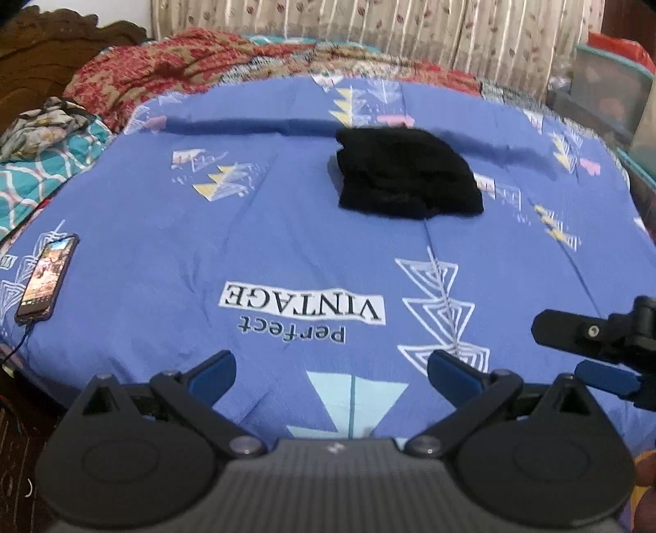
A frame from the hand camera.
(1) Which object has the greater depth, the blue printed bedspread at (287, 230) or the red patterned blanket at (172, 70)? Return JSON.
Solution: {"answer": "red patterned blanket"}
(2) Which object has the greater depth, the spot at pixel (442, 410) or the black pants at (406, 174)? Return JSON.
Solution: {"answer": "black pants at (406, 174)"}
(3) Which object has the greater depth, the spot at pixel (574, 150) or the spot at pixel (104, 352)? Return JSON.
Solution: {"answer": "spot at pixel (574, 150)"}
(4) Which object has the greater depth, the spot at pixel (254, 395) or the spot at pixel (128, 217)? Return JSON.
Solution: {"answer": "spot at pixel (128, 217)"}
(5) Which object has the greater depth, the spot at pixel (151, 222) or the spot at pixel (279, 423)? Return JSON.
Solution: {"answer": "spot at pixel (151, 222)"}
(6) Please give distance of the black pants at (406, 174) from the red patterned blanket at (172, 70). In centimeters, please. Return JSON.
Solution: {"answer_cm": 79.6}
